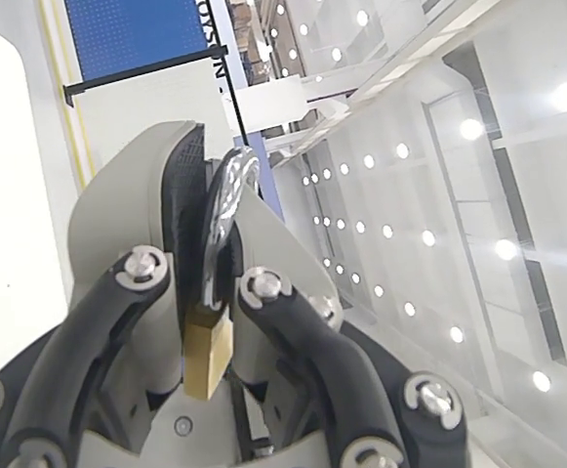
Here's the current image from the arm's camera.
The camera is separated from the spot at pixel (512,2) by 6.16 m.
Looking through the camera, the spot at pixel (383,246) is about 9.30 m away.
Seen from the camera, the spot at pixel (21,7) lies at a depth of 2.37 m.
The spot at pixel (338,61) appears at a camera distance of 8.12 m.
Between the spot at pixel (511,306) and the spot at pixel (229,107), the one lying at greater depth is the spot at pixel (511,306).
The spot at pixel (244,20) is at a depth of 7.58 m.
